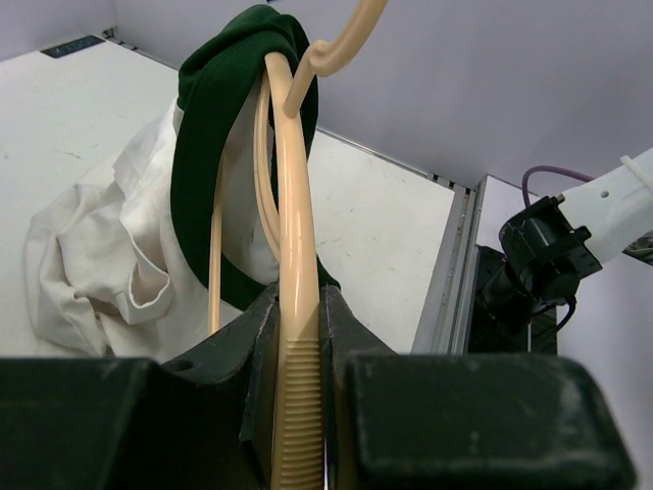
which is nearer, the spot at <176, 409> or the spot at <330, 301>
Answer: the spot at <176, 409>
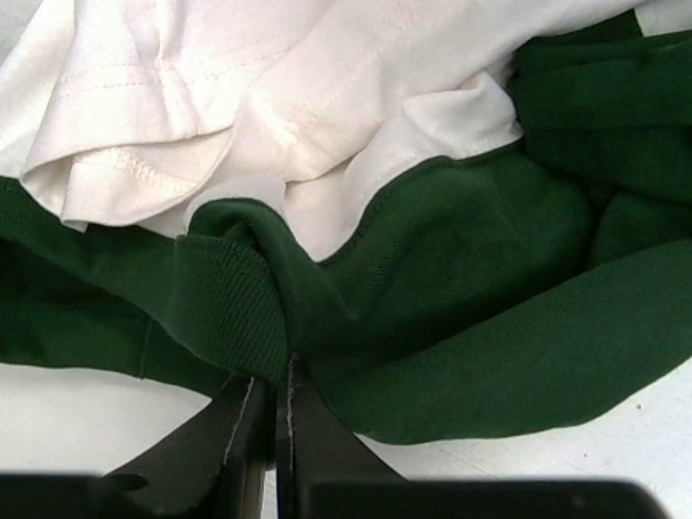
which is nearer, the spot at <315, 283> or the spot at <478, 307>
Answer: the spot at <315, 283>
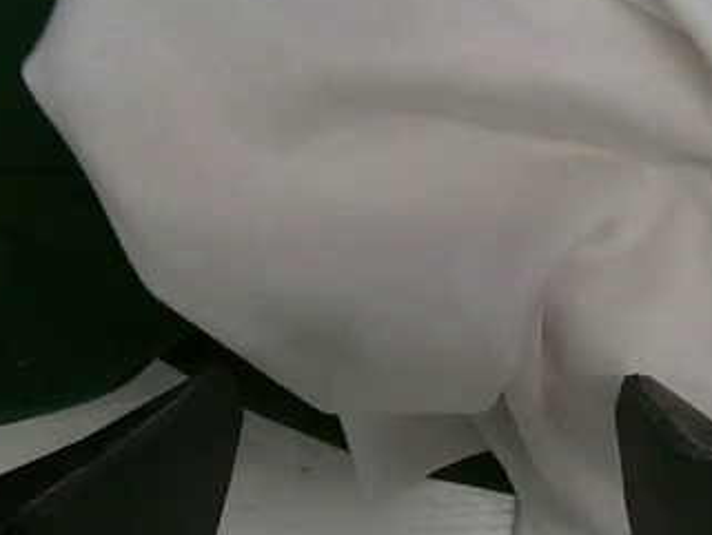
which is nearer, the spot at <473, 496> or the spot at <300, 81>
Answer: the spot at <300, 81>
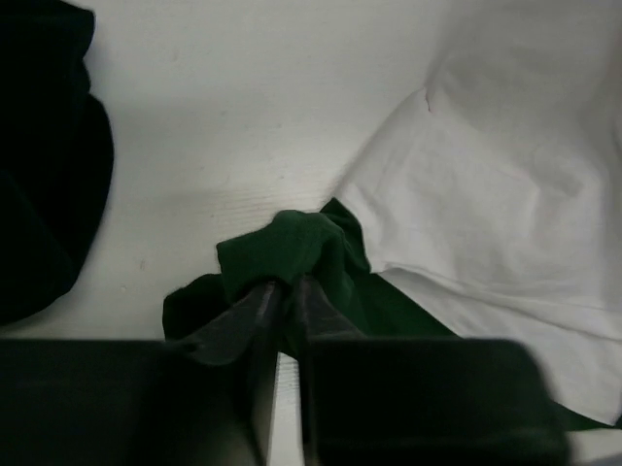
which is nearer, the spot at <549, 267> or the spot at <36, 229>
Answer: the spot at <36, 229>
